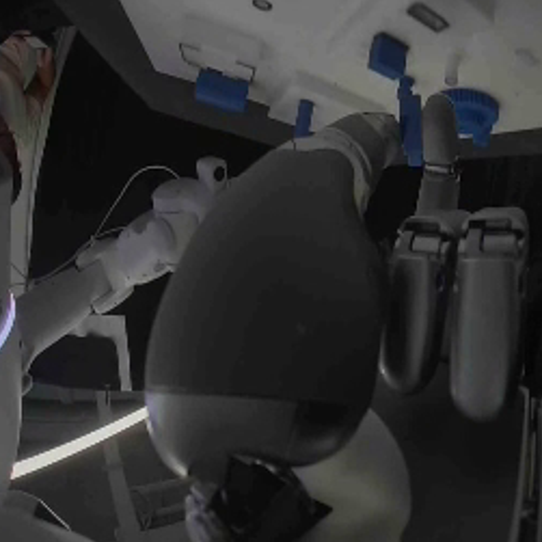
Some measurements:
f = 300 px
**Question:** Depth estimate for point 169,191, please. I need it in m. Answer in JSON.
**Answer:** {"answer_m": 0.413}

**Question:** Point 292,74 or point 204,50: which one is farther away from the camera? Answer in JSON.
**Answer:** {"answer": "point 292,74"}

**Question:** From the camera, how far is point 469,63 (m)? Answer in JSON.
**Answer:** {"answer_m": 0.138}

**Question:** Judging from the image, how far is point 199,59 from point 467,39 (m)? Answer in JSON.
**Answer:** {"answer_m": 0.215}

